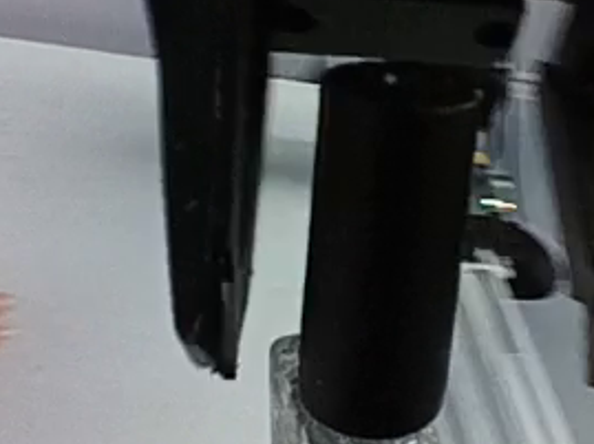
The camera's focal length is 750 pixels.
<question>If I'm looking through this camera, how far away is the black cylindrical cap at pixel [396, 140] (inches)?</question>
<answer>2.5 inches.</answer>
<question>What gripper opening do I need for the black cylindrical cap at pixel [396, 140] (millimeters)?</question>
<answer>14 millimeters.</answer>
